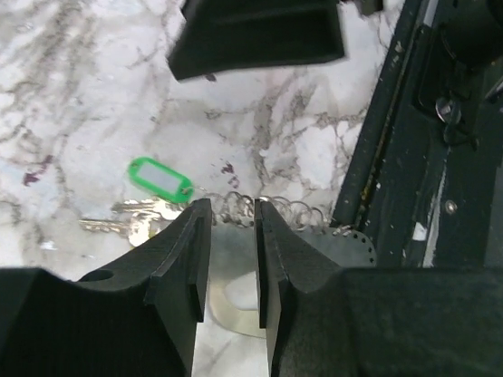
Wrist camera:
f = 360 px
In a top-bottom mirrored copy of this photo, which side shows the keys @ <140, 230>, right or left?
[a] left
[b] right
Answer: [a]
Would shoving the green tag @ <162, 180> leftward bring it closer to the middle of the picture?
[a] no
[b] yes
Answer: [a]
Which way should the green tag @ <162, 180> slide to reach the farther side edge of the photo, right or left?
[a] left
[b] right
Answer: [b]
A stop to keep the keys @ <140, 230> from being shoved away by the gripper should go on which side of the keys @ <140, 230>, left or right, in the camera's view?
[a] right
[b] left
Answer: [b]
